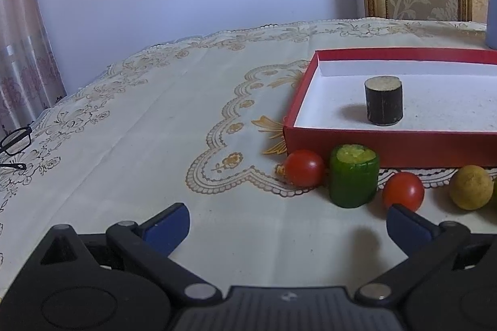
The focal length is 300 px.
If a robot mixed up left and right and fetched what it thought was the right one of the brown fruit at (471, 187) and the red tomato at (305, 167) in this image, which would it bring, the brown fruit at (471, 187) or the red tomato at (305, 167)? the red tomato
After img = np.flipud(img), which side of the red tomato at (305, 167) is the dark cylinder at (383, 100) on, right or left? right
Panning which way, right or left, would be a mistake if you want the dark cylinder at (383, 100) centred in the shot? left
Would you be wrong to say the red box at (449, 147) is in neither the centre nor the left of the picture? no
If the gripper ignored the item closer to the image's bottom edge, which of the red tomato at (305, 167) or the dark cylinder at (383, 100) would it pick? the dark cylinder
